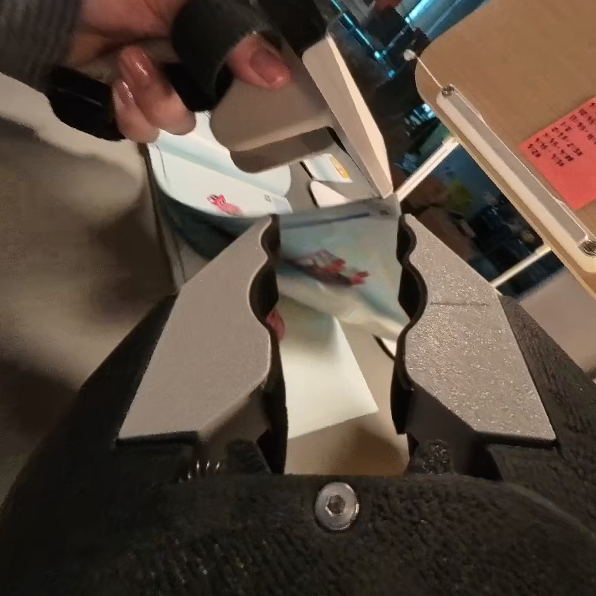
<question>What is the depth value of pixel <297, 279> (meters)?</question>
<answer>That's 0.207 meters.</answer>
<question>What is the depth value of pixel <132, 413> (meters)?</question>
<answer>That's 0.074 meters.</answer>
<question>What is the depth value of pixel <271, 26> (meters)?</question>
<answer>That's 0.131 meters.</answer>
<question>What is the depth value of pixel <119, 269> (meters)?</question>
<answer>That's 0.178 meters.</answer>
